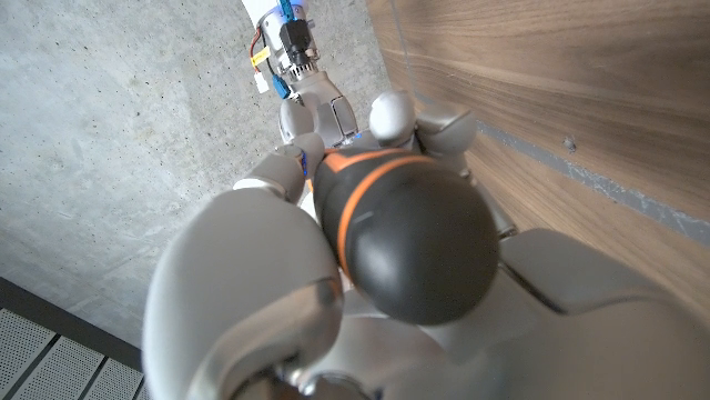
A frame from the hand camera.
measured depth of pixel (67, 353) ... 0.96 m
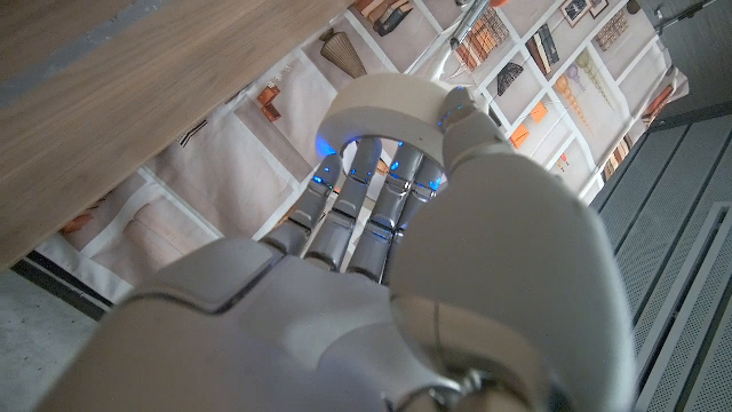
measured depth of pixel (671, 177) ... 1.47 m
